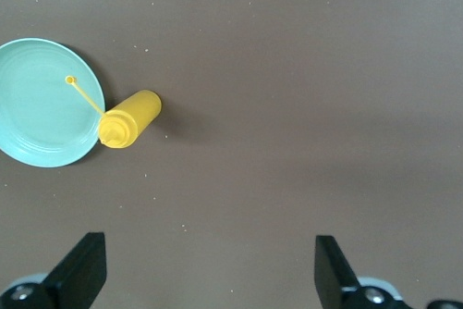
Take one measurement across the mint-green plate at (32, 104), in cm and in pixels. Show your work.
Real size ≈ 19.8 cm
Opposite edges: (25, 163), (51, 41)
Size in the image = sqrt((51 - 25)^2 + (163 - 41)^2) = 125 px
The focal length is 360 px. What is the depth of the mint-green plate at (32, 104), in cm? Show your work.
Distance from the camera = focal length * real size / size in the image = 360 * 19.8 / 125 = 57.0 cm
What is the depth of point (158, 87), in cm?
54.9
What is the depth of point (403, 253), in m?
0.61
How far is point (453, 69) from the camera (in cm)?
53.5
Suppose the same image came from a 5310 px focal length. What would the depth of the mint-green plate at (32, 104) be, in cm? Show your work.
Distance from the camera = focal length * real size / size in the image = 5310 * 19.8 / 125 = 841.1 cm
